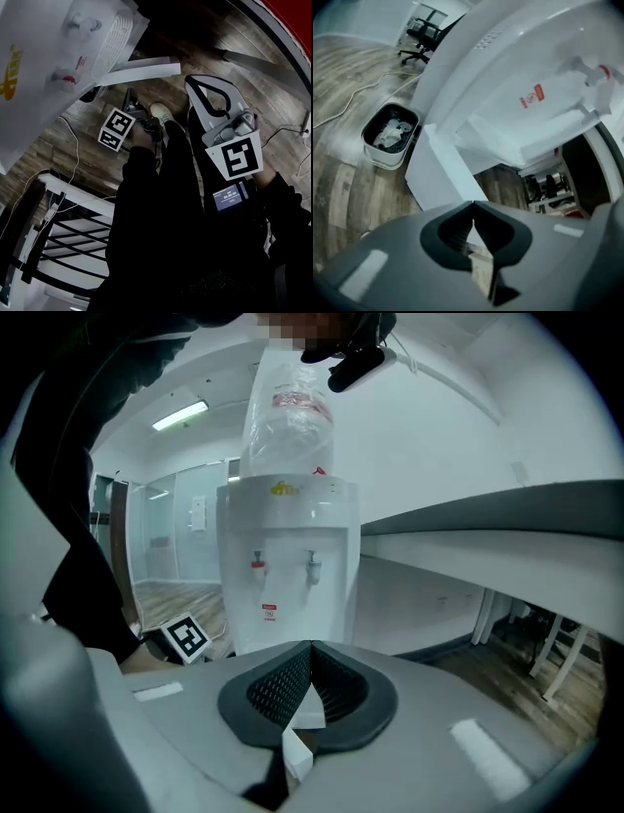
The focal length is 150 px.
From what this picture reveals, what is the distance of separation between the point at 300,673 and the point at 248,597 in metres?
0.258

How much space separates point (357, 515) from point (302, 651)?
0.823 ft

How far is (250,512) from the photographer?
9.65 inches

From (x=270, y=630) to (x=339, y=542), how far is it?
26.0cm

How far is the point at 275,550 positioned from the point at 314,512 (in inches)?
4.13

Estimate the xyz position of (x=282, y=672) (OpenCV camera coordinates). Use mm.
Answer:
(-17, 61, 71)

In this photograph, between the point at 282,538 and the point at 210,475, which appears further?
the point at 210,475

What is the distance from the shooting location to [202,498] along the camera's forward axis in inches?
91.68

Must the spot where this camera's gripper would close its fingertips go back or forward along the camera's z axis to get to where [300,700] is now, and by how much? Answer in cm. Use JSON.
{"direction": "back", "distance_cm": 2.4}

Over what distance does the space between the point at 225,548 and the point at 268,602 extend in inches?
5.85

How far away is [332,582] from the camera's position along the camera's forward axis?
30.3cm

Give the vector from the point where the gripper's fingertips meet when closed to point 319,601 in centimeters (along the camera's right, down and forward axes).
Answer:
(2.1, 3.1, 20.8)

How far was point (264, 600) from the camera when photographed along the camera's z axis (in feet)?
1.031

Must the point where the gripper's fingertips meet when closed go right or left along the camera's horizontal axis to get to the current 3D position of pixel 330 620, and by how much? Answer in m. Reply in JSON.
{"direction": "right", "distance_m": 0.046}

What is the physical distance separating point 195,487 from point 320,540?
3.405 meters

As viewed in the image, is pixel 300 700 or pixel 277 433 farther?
pixel 277 433

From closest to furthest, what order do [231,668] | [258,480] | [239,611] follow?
[231,668]
[258,480]
[239,611]

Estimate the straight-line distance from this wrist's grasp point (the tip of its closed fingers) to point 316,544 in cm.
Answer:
19.7

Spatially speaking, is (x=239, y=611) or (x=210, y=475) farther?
(x=210, y=475)

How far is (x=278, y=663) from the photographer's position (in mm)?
73

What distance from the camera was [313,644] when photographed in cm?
9.8

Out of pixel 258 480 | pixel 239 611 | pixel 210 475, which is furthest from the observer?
pixel 210 475

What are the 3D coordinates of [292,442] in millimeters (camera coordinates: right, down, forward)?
(-43, -265, 269)

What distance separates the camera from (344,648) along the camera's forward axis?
0.095 m

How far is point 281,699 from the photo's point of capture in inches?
2.63

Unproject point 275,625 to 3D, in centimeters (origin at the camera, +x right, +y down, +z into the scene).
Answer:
(-8.8, 14.6, 32.7)

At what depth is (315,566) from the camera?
0.294 metres
